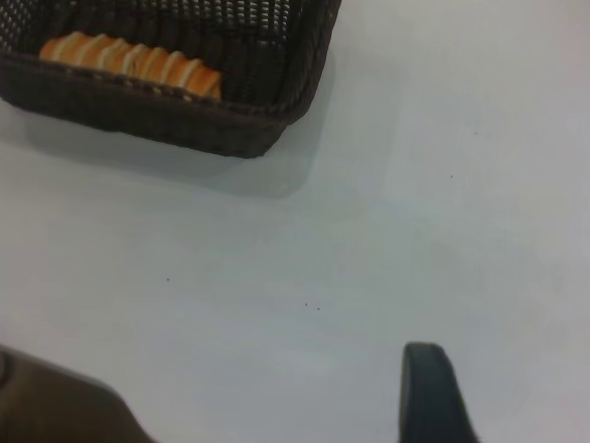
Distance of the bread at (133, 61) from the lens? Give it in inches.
About 20.1 inches.

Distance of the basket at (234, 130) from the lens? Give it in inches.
About 18.0 inches.

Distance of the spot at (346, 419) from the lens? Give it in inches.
About 16.5 inches.

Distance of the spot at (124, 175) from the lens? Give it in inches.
About 20.2 inches.

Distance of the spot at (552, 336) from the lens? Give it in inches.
About 18.1 inches.

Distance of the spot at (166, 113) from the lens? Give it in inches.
About 17.9 inches.

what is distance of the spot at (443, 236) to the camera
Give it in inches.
Estimated at 19.7 inches.

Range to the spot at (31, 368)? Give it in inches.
Maybe 16.8 inches.

